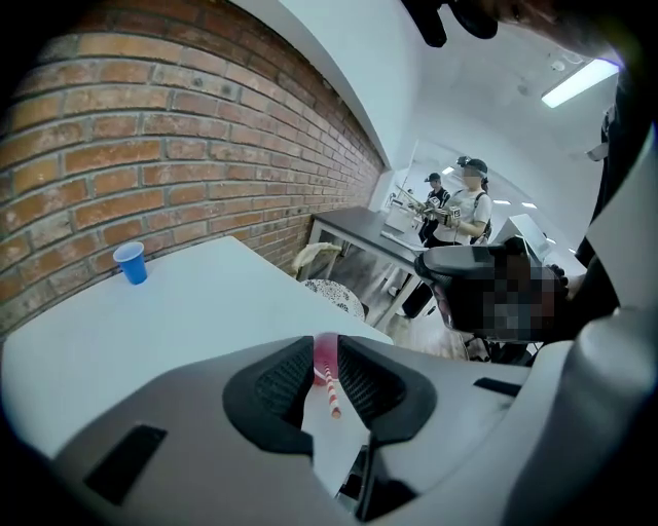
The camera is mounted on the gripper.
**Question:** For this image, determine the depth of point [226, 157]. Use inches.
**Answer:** 16 in.

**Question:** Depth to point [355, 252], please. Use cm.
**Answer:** 277 cm.

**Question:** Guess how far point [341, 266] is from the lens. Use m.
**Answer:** 2.26 m.

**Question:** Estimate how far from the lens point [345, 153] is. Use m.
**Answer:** 1.07 m.

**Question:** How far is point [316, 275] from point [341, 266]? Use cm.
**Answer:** 54 cm.

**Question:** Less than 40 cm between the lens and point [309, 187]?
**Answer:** No.

